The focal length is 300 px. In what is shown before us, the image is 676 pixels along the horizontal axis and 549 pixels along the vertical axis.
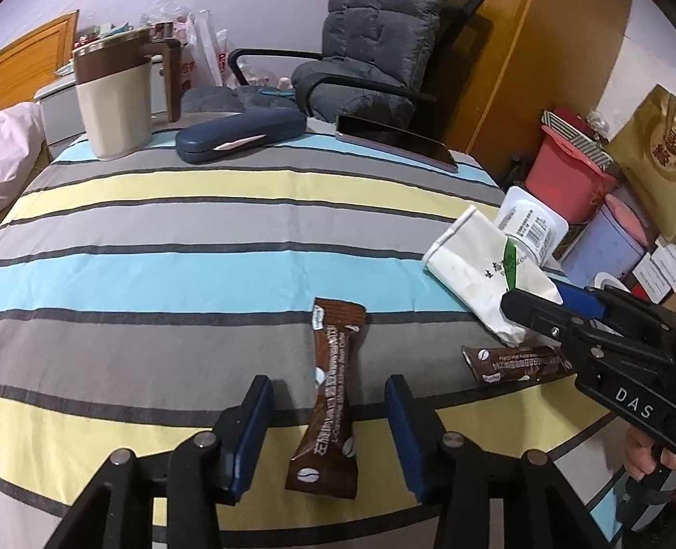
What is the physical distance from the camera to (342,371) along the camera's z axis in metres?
0.121

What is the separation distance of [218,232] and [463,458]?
17.6 centimetres

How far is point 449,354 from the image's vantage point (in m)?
0.152

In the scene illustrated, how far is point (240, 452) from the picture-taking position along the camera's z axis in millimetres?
69

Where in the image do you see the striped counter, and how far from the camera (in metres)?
(187, 283), 0.146 metres

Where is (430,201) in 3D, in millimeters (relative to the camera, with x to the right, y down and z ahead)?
(87, -71, 267)

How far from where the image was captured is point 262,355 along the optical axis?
0.423 feet

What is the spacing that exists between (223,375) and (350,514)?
0.080 metres

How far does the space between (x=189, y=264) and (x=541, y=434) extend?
23.1 centimetres

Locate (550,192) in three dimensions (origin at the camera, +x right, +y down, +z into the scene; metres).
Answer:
(0.571, -0.238, 0.629)

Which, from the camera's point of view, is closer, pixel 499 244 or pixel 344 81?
pixel 499 244

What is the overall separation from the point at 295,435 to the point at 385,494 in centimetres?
4.6

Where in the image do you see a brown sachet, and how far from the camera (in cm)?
(332, 398), 11.1 cm

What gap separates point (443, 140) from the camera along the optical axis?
25.33 inches

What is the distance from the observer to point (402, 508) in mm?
92

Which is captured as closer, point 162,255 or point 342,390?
point 342,390

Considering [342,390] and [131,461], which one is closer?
[131,461]

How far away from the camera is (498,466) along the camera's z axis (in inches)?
2.50

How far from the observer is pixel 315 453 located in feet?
0.303

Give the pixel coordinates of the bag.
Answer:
(481, 273)
